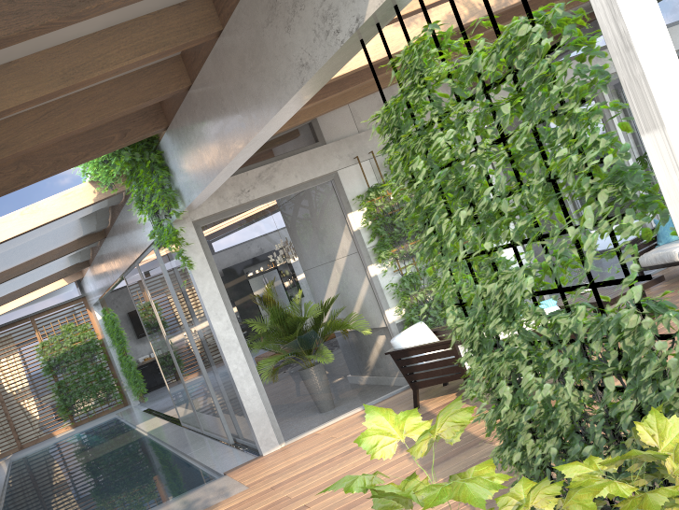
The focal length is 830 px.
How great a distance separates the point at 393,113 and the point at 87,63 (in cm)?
224

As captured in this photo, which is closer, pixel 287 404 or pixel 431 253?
pixel 431 253

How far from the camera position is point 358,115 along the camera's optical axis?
9.83m

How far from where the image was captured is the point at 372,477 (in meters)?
1.55

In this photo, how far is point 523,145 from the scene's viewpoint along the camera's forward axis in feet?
10.6

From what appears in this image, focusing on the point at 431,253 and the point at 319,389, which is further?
the point at 319,389

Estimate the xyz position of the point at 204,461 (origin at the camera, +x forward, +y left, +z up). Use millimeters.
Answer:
(9945, 1644, -2521)

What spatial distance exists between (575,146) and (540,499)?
1473 millimetres

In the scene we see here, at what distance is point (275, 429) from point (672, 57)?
23.3ft

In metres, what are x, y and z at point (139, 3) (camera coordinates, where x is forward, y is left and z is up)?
(5.06, 1.22, 1.53)

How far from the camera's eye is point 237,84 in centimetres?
554

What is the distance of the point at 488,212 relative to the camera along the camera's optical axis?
3.36 metres

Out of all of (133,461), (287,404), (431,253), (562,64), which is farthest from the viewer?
(133,461)

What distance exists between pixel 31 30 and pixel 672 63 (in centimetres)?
290

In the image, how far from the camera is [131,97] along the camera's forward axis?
6.34 metres

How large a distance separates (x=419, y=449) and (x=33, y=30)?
3288 mm

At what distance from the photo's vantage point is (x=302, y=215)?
31.0 feet

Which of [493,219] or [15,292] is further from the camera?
[15,292]

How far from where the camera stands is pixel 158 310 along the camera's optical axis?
1180 cm

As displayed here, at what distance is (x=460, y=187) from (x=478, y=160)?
0.28 meters

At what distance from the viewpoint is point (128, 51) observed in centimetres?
523

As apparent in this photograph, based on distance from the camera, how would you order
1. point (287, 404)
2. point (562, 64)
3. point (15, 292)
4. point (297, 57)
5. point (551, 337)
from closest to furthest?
point (562, 64), point (551, 337), point (297, 57), point (287, 404), point (15, 292)

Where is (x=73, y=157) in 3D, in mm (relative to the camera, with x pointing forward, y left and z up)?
(7269, 2359, 864)
